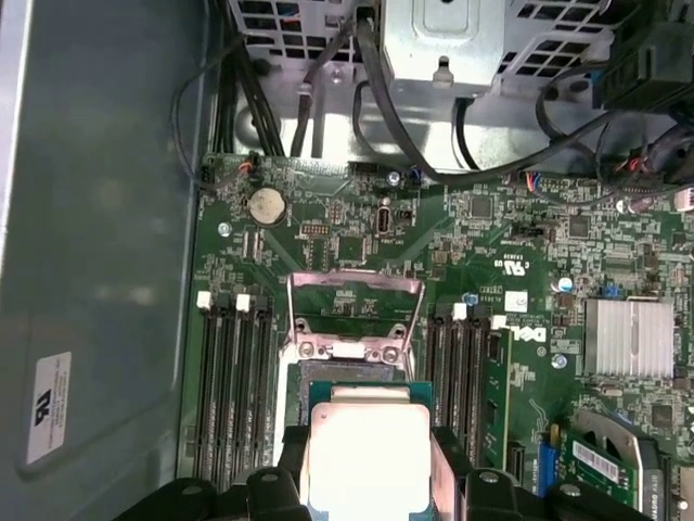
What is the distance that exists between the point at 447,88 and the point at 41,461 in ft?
0.627

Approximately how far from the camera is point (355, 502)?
149mm

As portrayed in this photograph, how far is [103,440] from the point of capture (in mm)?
162

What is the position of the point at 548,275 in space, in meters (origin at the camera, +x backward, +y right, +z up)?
(-0.247, 0.117, -0.006)

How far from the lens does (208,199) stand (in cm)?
24.5

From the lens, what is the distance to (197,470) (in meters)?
0.233

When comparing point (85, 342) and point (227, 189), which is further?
point (227, 189)

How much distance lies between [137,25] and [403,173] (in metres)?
0.147

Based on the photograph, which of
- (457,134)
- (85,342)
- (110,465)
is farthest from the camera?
(457,134)

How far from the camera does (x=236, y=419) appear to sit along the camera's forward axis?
0.234 meters

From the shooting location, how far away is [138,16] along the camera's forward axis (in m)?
0.161

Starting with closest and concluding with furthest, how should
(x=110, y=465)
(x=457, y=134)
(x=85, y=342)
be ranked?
(x=85, y=342), (x=110, y=465), (x=457, y=134)

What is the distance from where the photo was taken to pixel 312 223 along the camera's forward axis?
246mm

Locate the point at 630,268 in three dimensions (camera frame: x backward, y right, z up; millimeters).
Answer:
(-248, 166, -2)

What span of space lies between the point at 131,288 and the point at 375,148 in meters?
0.159

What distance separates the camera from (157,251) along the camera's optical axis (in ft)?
0.658

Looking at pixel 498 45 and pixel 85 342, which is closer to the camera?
pixel 85 342

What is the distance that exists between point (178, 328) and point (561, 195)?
230mm

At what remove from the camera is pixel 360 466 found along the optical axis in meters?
0.149

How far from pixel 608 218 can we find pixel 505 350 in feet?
0.356

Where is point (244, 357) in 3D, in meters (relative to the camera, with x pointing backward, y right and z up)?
(-0.237, -0.055, -0.051)

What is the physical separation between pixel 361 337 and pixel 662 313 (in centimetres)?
16.7
